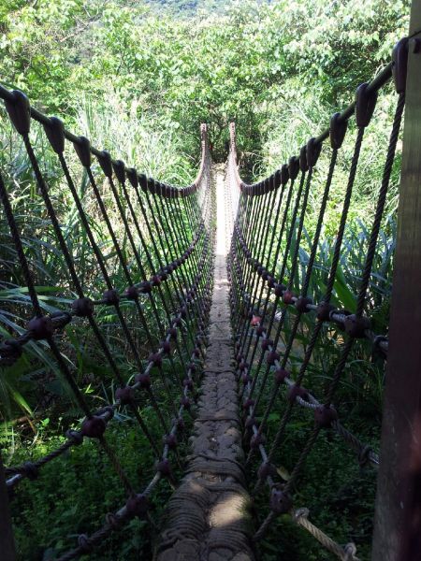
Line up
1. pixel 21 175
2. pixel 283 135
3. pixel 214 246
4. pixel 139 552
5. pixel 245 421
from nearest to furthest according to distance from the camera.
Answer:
1. pixel 139 552
2. pixel 245 421
3. pixel 21 175
4. pixel 214 246
5. pixel 283 135

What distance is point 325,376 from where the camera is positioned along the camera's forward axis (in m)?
1.78

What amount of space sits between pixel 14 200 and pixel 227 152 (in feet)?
36.2

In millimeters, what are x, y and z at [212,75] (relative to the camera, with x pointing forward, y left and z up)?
(10430, -45, 3971)

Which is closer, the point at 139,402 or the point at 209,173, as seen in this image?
the point at 139,402

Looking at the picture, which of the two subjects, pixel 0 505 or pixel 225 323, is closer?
pixel 0 505

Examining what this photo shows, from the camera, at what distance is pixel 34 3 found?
897 cm

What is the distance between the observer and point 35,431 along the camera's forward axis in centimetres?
185

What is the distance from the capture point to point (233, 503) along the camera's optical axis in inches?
44.8

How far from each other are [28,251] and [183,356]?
84 centimetres

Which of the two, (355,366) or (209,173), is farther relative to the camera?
(209,173)

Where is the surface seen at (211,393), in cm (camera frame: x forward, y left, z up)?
(194, -1, -41)

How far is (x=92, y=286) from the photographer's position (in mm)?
2574

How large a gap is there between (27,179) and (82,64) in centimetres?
937

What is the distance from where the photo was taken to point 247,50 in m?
10.6

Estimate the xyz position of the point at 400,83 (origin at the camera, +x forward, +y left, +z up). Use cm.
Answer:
(55, -20, 20)

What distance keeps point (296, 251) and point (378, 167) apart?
15.8ft

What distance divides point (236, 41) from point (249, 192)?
9.81 metres

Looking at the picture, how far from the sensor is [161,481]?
140 cm

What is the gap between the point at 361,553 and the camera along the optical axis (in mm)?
1142

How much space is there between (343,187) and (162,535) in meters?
5.18

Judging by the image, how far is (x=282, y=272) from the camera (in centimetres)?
131

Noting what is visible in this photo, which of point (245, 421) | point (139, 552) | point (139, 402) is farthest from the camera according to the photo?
point (139, 402)
